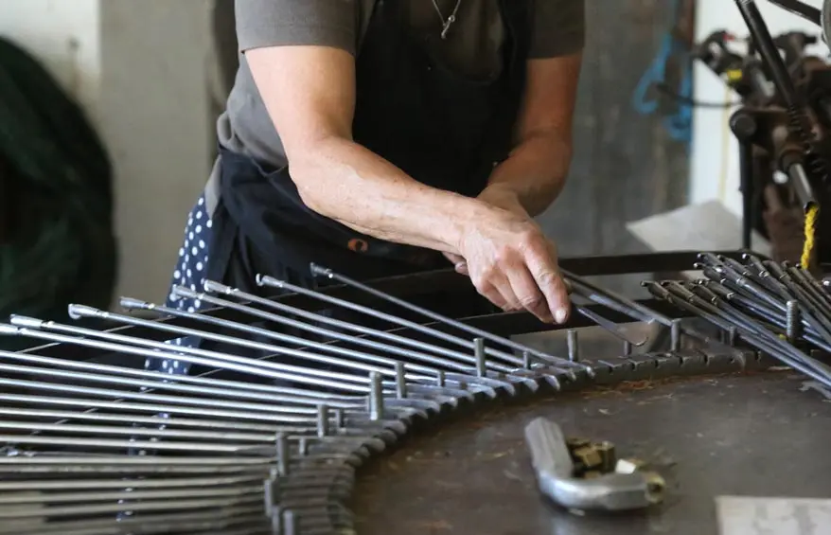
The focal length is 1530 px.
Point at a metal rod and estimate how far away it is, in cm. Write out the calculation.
Position in the image: (300, 314)
Edge pixels: (124, 297), (468, 357)
Size in pixels = √((468 - 124)² + (357 - 297)²) = 349 px
Physical size ≈ 46.4 cm
Depth = focal length × physical size / size in pixels = 1530 × 46.4 / 349 = 203.4 cm
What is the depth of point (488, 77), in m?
2.42
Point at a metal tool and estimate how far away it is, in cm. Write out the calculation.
Position in the image: (584, 488)
Edge pixels: (525, 440), (655, 504)
Size in pixels = √((655 - 525)² + (504 - 440)²) = 145 px
Physical size ≈ 14.9 cm
Depth = focal length × physical size / size in pixels = 1530 × 14.9 / 145 = 157.2 cm
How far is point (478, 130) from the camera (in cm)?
245.5
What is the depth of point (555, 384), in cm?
188.5
